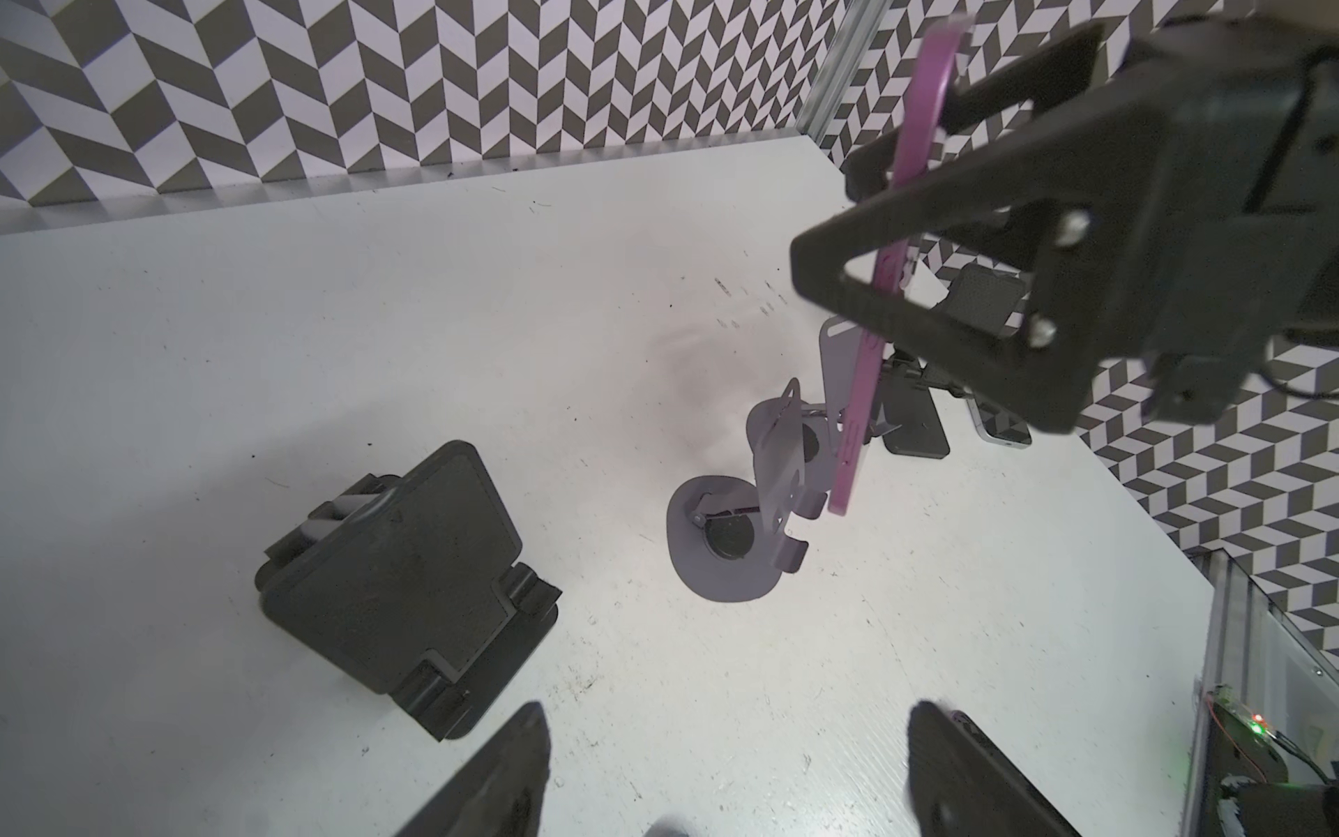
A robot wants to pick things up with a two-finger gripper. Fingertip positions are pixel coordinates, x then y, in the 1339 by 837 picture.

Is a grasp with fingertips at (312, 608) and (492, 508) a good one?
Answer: No

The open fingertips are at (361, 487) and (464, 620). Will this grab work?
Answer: Yes

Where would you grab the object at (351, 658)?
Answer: [[285, 671], [497, 466]]

